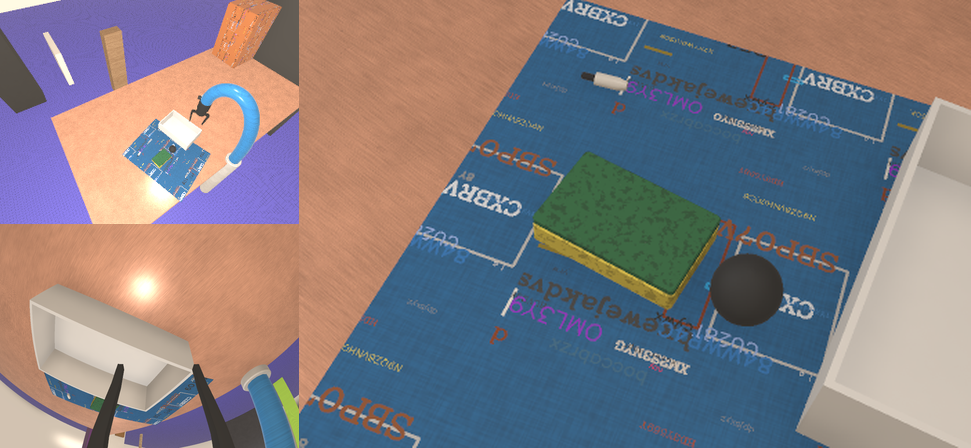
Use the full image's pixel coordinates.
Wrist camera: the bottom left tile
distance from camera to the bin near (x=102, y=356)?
about 25.5 centimeters
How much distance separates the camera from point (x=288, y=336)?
about 20.5 centimeters
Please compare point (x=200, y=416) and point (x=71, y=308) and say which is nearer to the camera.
point (x=71, y=308)
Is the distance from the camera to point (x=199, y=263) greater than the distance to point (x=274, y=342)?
no
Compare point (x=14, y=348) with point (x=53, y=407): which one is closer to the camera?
point (x=14, y=348)
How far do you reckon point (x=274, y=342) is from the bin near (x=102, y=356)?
about 37.2 centimeters
